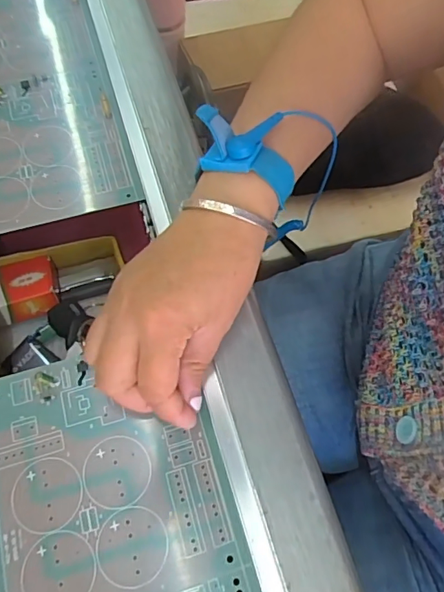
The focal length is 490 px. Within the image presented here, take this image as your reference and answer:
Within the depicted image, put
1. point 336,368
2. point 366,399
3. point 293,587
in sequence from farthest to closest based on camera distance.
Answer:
1. point 336,368
2. point 366,399
3. point 293,587

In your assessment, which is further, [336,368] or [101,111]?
[336,368]

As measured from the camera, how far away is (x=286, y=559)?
0.820 feet

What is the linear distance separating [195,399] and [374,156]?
0.406 m

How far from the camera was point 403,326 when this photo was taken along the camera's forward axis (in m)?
0.336

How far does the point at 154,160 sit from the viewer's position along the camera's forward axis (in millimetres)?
334

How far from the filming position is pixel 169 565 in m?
0.253

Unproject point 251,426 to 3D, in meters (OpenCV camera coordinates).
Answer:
(0.016, 0.071, 0.271)

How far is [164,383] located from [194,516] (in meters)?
0.077

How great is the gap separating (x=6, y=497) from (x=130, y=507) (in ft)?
0.211

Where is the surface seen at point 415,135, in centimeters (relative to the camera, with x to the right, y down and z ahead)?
(22.4, -18.7, 55.4)

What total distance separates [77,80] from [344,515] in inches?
16.57

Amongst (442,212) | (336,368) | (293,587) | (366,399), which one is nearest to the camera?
(293,587)

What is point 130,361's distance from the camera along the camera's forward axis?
0.249m

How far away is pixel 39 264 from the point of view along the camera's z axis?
37.9 centimetres

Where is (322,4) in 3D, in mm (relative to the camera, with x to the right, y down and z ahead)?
(68, -199, 318)

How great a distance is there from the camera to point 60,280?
394 millimetres

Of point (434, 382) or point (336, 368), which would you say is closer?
point (434, 382)

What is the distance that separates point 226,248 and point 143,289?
0.154 feet

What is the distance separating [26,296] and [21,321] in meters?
0.026

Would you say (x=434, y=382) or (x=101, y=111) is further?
(x=101, y=111)

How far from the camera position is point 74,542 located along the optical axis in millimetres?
254

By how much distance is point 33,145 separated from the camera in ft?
1.122
